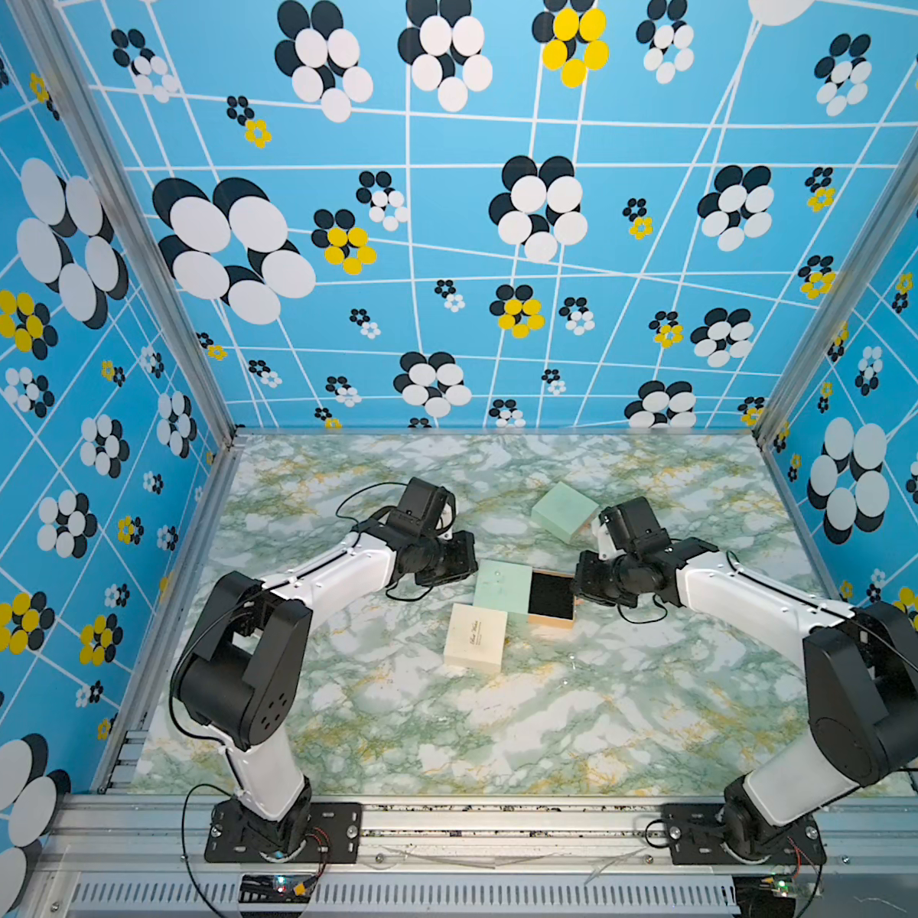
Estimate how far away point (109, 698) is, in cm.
86.9
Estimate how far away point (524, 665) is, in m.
0.901
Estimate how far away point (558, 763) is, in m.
0.813
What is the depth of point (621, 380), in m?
1.176
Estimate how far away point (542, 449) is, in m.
1.196
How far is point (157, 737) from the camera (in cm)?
83.6
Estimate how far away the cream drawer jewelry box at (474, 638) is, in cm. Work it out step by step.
Physical size ≈ 9.3 cm
Edge pixels: (445, 636), (503, 641)
Size in the image = sqrt((503 - 445)^2 + (641 - 636)^2) = 58 px
Focal length ≈ 560 px
Distance from the camera = focal length * physical size / size in the image = 560 * 9.3 / 58 = 89.8 cm
